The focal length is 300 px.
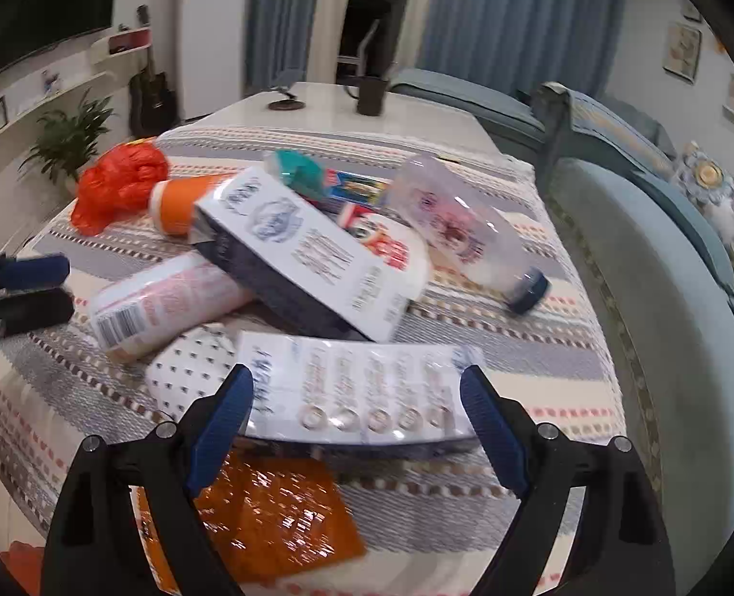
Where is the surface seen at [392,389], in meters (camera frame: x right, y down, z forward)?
(0.012, 0.041, 0.130)

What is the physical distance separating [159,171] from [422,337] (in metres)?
0.322

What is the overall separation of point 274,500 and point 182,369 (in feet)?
0.281

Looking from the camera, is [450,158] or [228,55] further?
[228,55]

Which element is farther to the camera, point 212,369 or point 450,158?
point 450,158

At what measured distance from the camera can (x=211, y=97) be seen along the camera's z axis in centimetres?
147.3

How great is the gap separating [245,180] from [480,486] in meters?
0.225

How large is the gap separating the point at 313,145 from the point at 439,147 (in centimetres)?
21.6

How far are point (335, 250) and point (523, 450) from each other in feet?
0.465

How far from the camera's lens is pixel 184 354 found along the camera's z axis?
0.468ft

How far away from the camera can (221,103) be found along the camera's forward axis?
1550mm

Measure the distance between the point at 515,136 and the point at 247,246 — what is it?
1272mm

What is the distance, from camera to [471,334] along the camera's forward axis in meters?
0.212

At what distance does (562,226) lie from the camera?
876 mm

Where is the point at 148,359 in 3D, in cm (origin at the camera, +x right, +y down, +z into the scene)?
(-14.5, 4.2, 15.6)

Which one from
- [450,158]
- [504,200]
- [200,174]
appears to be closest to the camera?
[200,174]

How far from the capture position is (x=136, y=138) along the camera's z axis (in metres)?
1.287

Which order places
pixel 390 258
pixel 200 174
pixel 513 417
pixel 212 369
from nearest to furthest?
pixel 513 417 < pixel 212 369 < pixel 390 258 < pixel 200 174

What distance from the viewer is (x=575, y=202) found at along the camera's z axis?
0.800 meters

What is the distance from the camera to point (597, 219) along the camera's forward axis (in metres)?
0.683

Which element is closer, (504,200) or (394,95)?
(504,200)

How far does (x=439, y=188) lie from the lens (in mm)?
215

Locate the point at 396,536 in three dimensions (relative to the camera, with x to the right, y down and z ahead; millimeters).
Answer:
(16, 122, 116)
